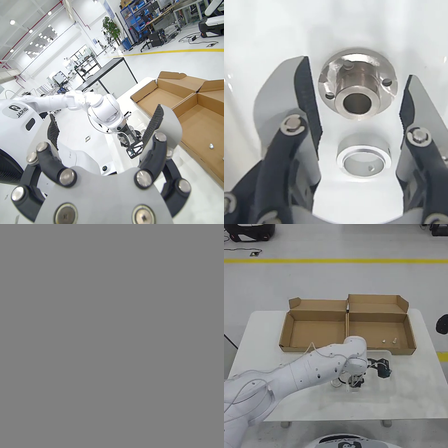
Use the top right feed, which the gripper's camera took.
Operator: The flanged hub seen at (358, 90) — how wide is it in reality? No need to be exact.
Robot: 5 centimeters
